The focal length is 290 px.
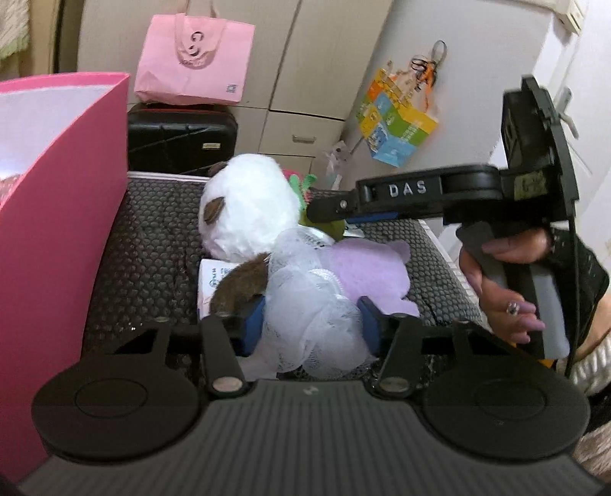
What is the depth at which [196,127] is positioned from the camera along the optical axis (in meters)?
0.689

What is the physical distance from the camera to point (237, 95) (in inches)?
28.32

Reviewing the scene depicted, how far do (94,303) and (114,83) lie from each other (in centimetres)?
16.6

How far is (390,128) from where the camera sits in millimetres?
727

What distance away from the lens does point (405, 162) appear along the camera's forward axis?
2.713ft

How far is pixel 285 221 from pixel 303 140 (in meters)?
1.008

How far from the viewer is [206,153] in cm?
74.0

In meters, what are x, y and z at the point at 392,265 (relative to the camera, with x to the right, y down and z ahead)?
(0.062, 0.023, 0.206)

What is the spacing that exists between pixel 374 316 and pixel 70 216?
15.9 centimetres

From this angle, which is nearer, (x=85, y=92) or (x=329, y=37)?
(x=85, y=92)

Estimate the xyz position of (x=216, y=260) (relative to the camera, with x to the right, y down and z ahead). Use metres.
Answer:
(-0.060, 0.017, 0.179)

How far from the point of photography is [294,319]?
0.421 ft

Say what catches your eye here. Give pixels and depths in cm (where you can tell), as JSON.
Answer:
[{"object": "open pink box", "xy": [57, 229]}, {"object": "black bubble-textured mat", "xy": [152, 248], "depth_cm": 19.6}, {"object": "white mesh pouf", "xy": [309, 305]}, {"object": "lilac plush", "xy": [366, 271], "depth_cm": 19.4}]

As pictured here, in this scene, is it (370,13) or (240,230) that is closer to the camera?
(240,230)

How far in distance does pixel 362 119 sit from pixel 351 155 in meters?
0.260

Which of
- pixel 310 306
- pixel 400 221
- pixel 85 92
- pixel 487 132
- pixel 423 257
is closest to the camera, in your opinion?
pixel 310 306

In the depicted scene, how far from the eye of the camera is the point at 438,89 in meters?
0.689

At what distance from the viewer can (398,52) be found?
32.74 inches
